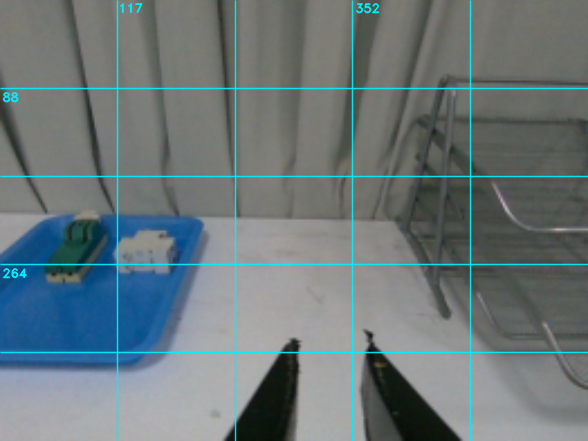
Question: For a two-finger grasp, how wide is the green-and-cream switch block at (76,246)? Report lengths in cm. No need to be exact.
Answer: 5

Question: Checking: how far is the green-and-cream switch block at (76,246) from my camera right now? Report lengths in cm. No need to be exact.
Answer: 60

